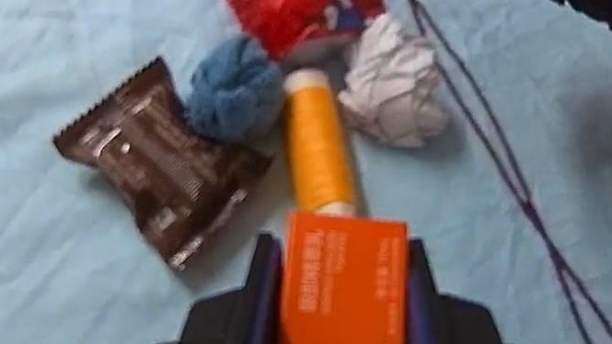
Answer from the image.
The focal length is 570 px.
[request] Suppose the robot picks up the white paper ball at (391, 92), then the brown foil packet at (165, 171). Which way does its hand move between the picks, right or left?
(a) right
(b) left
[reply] b
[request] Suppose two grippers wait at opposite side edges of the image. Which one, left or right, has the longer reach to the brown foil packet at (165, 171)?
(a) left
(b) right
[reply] b
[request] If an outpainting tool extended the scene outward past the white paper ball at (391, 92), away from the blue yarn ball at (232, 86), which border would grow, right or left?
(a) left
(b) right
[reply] b
